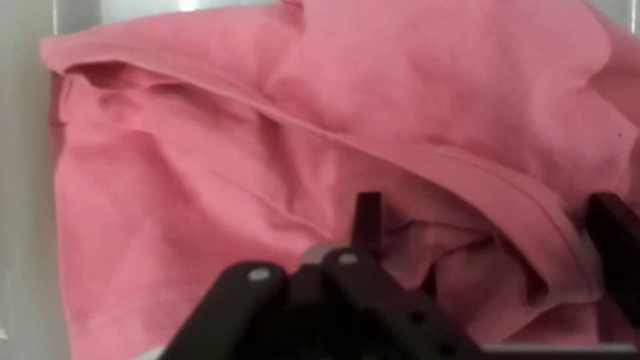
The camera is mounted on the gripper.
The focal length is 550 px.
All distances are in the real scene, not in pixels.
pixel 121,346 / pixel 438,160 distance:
11.0 cm
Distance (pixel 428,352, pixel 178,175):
11.0 cm
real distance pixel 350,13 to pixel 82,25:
10.3 cm
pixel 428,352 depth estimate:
8.6 cm
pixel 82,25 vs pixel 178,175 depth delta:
3.1 cm
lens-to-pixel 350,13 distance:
16.1 cm
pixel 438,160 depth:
14.6 cm
